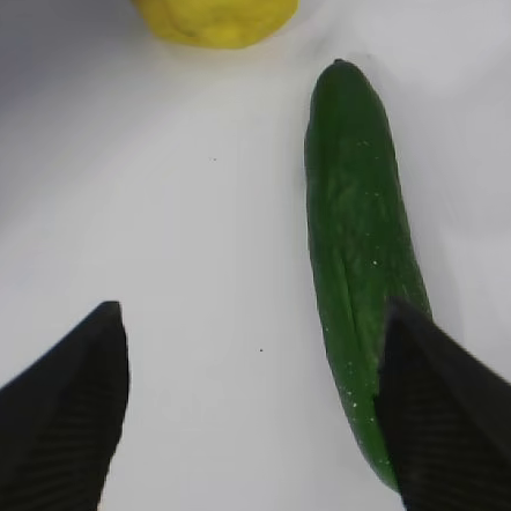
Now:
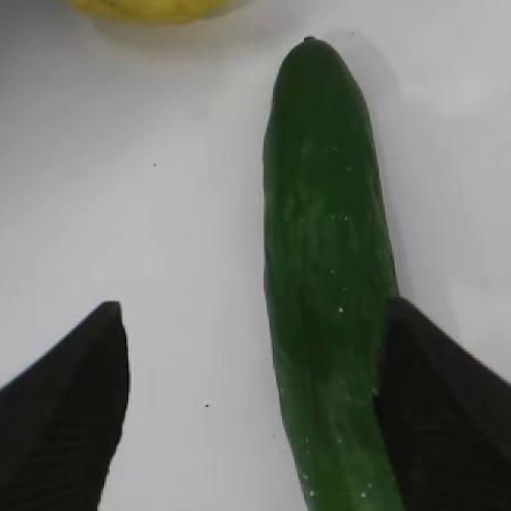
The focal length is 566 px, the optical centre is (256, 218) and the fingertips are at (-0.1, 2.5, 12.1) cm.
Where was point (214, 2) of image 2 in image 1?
[267, 33]
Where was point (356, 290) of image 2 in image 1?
[386, 248]
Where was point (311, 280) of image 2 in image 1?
[350, 242]
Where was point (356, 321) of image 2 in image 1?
[387, 270]
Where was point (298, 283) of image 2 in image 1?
[340, 245]
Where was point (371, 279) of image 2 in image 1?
[396, 239]
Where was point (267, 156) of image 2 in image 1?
[311, 149]
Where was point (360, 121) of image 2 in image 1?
[381, 122]
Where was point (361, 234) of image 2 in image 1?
[388, 206]
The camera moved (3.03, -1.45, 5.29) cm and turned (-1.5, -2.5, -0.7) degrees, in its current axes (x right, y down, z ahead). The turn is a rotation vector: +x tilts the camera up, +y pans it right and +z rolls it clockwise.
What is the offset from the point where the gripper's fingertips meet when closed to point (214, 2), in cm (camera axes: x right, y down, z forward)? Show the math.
Same point in image 1: (267, 33)
Lens distortion: small
Corrected for the turn = (267, 33) rotated by (1.5, 2.5, 0.7) degrees = (294, 16)
Shift in x = 294 - 214 = 80 px
Pixels from centre = 294 - 256 = 38 px
Depth = (focal length * move right - pixels from centre * move ahead) / shift = (566 * 3.03 - 38 * 5.29) / 80 = (1714.98 - 201.02) / 80 = 1513.96 / 80 = 18.9 cm
Right of the camera = (x - centre x) * depth / focal length = (214 - 256) * 18.9 / 566 = -1.4 cm
Down from the camera = (y - centre y) * depth / focal length = (2 - 218) * 18.9 / 566 = -7.2 cm
From the fingertips = (right, down, depth) - fingertips = (-1.4, -7.2, 18.9) - (-0.1, 2.5, 12.1) = (-1.3, -9.7, 6.8) cm
Between the fingers? no
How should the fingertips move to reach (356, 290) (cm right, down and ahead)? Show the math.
Same point in image 1: (386, 248)
Lens distortion: small
Corrected for the turn = (386, 248) rotated by (1.5, 2.5, 0.7) degrees = (412, 235)
Shift in x = 412 - 356 = 56 px
Pixels from centre = 412 - 256 = 156 px
Depth = (focal length * move right - pixels from centre * move ahead) / shift = (566 * 3.03 - 156 * 5.29) / 56 = (1714.98 - 825.24) / 56 = 889.74 / 56 = 15.9 cm
Right of the camera = (x - centre x) * depth / focal length = (356 - 256) * 15.9 / 566 = 2.8 cm
Down from the camera = (y - centre y) * depth / focal length = (290 - 218) * 15.9 / 566 = 2.0 cm
From the fingertips = (right, down, depth) - fingertips = (2.8, 2.0, 15.9) - (-0.1, 2.5, 12.1) = (2.9, -0.5, 3.8) cm
Between the fingers? no
